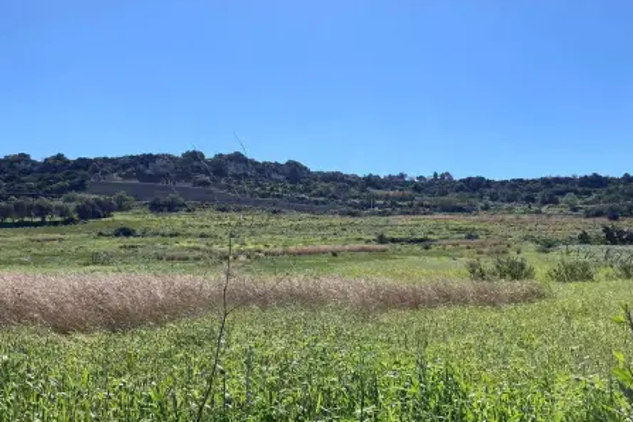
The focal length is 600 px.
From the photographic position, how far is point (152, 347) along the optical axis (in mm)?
9041

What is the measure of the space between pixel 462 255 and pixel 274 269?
17993 millimetres

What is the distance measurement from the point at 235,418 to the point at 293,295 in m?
12.7

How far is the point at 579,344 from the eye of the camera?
910 cm

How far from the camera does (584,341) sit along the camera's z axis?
9.53 metres

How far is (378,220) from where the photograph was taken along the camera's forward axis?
79.5m

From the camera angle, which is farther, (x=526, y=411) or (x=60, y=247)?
(x=60, y=247)

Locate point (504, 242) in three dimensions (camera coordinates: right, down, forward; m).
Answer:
(15.53, 2.66, 50.12)

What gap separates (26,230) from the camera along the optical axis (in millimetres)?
56988

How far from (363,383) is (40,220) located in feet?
220

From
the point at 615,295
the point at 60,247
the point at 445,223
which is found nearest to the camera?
the point at 615,295

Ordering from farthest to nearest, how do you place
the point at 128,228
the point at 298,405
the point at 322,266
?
the point at 128,228
the point at 322,266
the point at 298,405

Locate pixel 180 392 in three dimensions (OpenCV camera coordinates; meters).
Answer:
(-1.20, 1.60, 5.25)

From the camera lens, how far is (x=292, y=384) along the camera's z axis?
5747mm

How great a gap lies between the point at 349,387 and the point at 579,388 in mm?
2214

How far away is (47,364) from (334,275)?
15496 millimetres

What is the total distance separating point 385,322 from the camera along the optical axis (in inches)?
510

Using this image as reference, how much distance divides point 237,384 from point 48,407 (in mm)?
1655

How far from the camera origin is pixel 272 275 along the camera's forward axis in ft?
69.3

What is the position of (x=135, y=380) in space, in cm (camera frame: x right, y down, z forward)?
(-178, 167, 588)

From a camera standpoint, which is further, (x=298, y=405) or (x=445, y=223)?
(x=445, y=223)

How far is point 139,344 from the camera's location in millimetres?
9488

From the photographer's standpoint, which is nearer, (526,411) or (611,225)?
(526,411)
